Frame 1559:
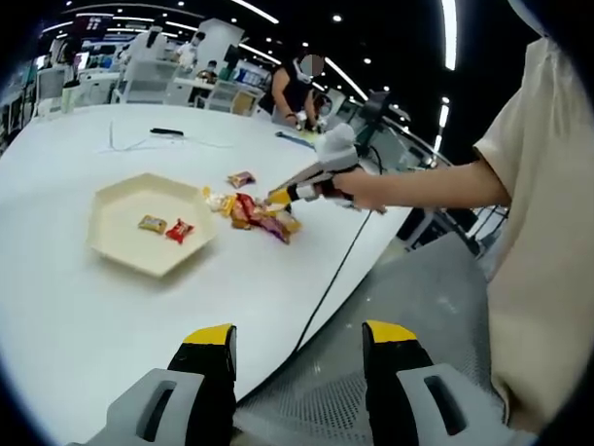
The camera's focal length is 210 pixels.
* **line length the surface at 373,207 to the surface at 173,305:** 35 cm
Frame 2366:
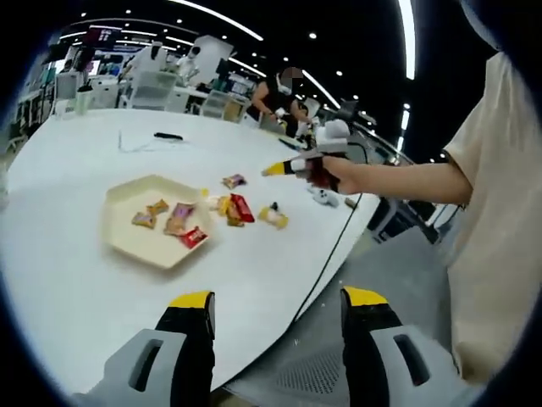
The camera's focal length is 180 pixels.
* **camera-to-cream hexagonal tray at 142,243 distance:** 22 cm
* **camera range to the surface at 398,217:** 251 cm
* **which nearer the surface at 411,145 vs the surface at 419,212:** the surface at 419,212
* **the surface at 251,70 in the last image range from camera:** 424 cm
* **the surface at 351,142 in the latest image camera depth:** 34 cm
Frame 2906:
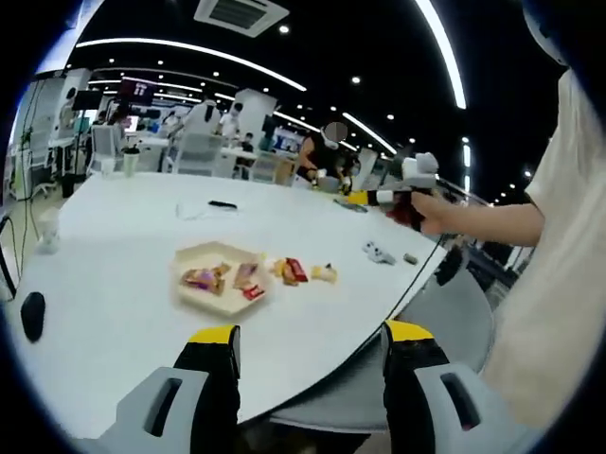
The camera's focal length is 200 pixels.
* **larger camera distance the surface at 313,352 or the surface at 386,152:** the surface at 386,152
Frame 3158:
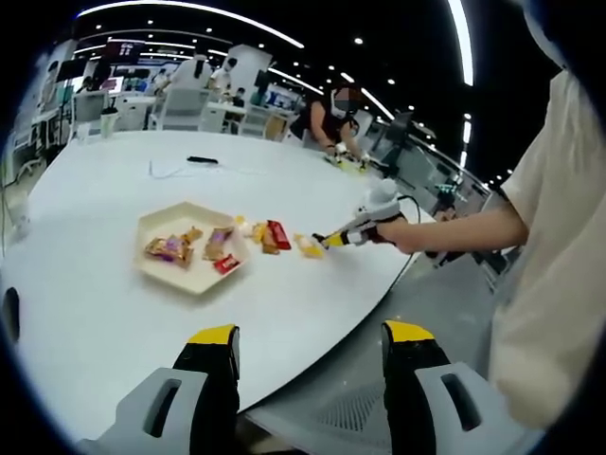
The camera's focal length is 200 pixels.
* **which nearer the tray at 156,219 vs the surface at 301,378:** the surface at 301,378
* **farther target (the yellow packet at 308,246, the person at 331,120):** the person
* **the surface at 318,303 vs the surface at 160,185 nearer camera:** the surface at 318,303
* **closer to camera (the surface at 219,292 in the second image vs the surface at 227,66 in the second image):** the surface at 219,292 in the second image
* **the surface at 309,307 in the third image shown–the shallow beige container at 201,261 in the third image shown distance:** 26 cm
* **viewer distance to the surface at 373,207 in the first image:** 36 cm
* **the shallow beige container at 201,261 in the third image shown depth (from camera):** 40 cm
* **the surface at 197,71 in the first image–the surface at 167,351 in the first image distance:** 451 cm
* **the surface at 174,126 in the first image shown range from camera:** 61 cm
